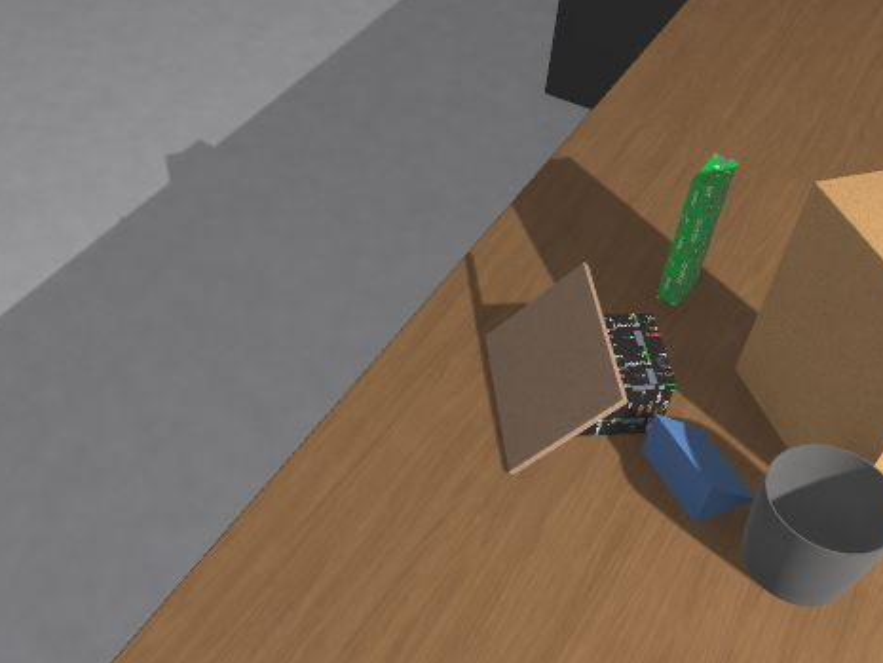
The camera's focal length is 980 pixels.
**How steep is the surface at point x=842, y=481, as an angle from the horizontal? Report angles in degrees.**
87°

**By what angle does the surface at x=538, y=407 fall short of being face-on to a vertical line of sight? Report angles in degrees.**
49°

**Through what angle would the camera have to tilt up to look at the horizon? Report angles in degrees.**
46°

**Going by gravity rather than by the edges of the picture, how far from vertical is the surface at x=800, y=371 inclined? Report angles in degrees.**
0°

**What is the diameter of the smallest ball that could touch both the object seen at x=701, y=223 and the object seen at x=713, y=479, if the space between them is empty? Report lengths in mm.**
173 millimetres

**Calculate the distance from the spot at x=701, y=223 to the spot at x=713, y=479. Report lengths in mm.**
280 millimetres

